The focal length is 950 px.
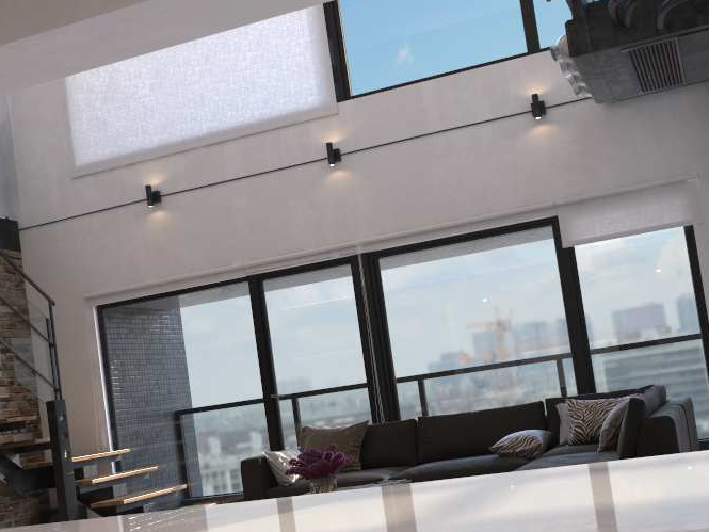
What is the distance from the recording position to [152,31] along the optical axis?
3.36m

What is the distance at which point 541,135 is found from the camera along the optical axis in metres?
7.19

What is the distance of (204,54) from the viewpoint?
27.5 ft

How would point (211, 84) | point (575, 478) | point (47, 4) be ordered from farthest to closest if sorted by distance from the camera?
point (211, 84) → point (47, 4) → point (575, 478)

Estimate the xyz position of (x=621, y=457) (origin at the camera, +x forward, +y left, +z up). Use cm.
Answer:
(467, -135, -97)

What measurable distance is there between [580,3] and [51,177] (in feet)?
18.1

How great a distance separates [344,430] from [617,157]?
9.39 feet

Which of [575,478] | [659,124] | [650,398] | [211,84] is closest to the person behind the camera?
[575,478]

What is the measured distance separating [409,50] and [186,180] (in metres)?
2.23

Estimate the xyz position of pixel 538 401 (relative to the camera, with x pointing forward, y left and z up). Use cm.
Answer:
(659, -131, -96)

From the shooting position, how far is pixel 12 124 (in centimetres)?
910

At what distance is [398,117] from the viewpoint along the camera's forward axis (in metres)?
7.65

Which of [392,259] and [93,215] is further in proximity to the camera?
[93,215]

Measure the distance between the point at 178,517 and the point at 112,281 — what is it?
7.07 meters

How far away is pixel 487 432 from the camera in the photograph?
6.62 meters

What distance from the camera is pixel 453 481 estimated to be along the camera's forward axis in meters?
1.64

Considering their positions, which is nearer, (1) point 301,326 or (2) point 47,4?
(2) point 47,4

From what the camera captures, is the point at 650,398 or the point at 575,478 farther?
the point at 650,398

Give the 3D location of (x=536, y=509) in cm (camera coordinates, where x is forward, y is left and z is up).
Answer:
(115, -23, -30)

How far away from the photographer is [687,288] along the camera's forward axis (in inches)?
266

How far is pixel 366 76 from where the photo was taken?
786 cm

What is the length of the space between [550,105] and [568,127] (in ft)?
0.75

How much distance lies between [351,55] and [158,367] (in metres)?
3.15
